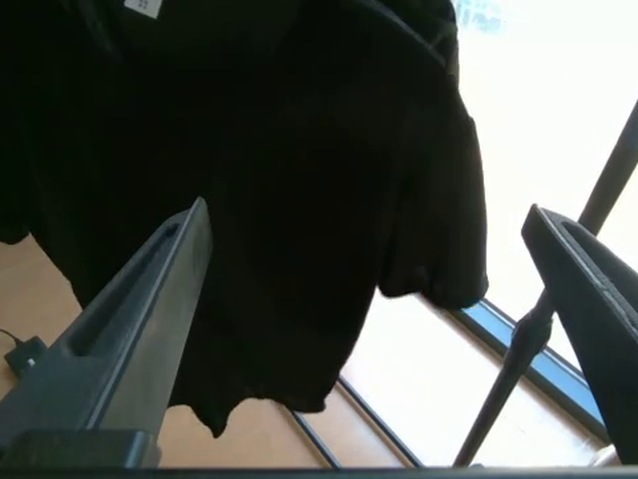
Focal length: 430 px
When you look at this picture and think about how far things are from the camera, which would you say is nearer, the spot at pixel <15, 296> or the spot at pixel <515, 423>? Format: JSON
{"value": "spot at pixel <515, 423>"}
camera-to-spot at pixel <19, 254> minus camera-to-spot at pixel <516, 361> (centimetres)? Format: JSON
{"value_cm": 119.8}
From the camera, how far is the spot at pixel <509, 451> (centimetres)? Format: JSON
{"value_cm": 106.6}
